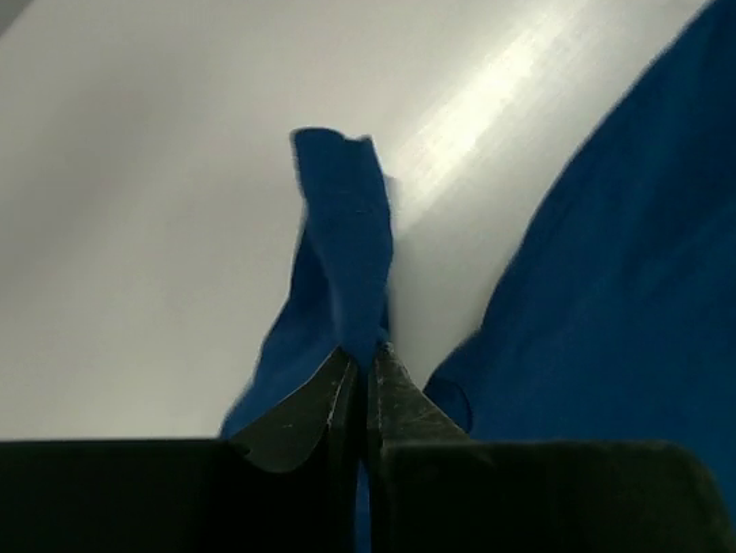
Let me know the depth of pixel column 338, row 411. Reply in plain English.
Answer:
Looks like 93 millimetres.
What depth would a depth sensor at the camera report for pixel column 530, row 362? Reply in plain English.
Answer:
It's about 250 millimetres away.
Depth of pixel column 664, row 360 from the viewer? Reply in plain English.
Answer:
Roughly 247 millimetres.
